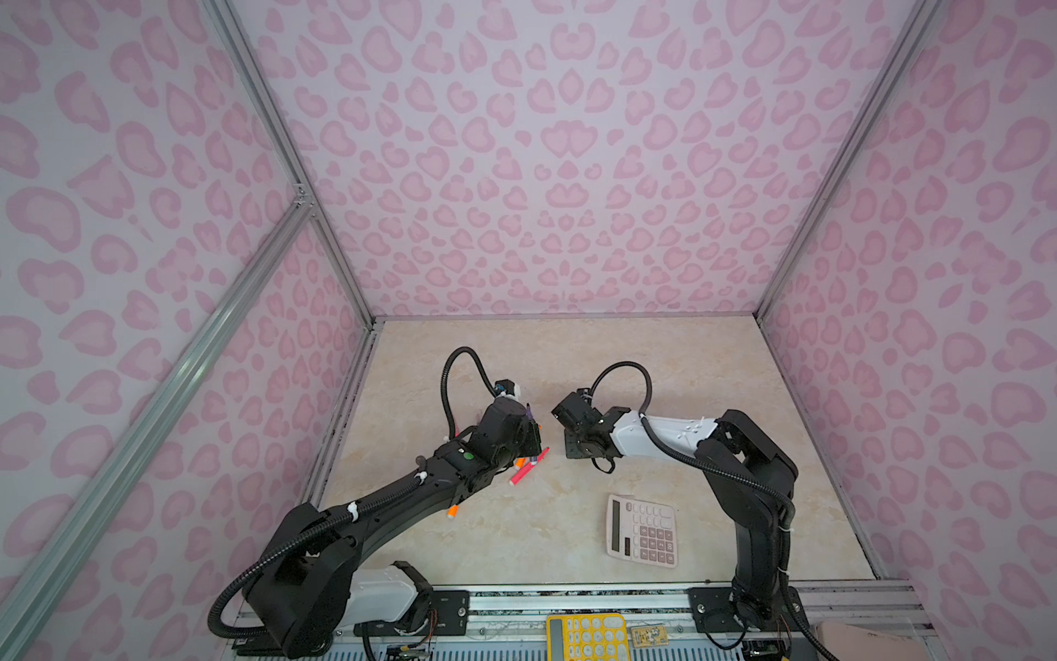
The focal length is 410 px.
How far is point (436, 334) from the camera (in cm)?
120.5
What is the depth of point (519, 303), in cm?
123.4
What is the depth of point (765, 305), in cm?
121.7
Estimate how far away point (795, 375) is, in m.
1.126
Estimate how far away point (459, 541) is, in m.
0.837
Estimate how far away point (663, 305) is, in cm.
125.1
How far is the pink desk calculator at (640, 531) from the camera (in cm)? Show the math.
Physical size ≈ 14.7 cm
Edge pixels: (605, 525), (676, 537)
Size in pixels = √((676 − 605)² + (537 − 525)²) = 72 px
Distance from the camera = focal length × physical size ÷ size in pixels = 410 × 14.7 ÷ 72 = 83.7 cm
